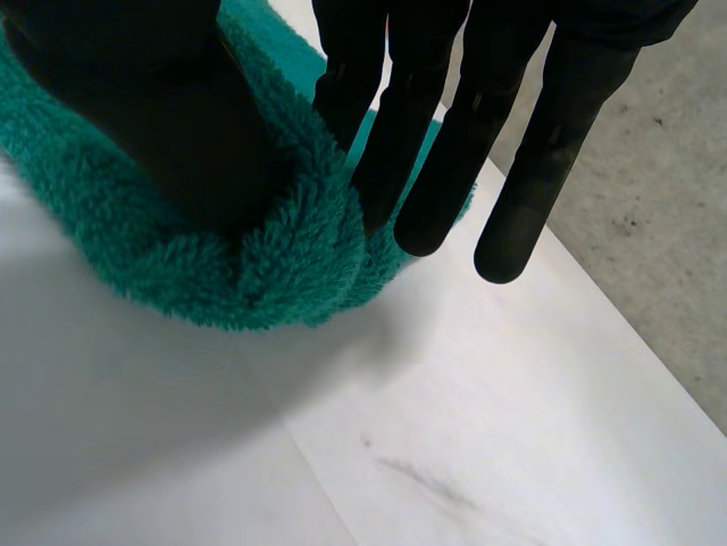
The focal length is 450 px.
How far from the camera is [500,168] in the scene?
0.610 m

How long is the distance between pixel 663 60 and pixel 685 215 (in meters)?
0.177

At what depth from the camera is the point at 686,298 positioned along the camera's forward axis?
1.703 feet

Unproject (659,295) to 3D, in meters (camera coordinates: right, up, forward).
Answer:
(0.360, -0.031, 0.533)

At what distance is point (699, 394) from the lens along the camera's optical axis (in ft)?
1.720

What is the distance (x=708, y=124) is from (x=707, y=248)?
13.7 centimetres

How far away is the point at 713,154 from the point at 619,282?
0.562 feet

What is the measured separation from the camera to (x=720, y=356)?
509 mm

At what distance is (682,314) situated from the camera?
523 mm

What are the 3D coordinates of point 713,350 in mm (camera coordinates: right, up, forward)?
(409, -94, 512)

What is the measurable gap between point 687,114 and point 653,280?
191mm

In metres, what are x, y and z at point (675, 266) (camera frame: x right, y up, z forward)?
(0.371, 0.003, 0.521)

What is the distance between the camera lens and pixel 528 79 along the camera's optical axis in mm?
578

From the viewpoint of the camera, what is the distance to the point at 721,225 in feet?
1.617

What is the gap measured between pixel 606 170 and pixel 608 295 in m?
0.155

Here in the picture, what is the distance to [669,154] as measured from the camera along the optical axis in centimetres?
51.0

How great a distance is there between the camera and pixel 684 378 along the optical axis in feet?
1.740

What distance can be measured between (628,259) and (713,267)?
3.30 inches
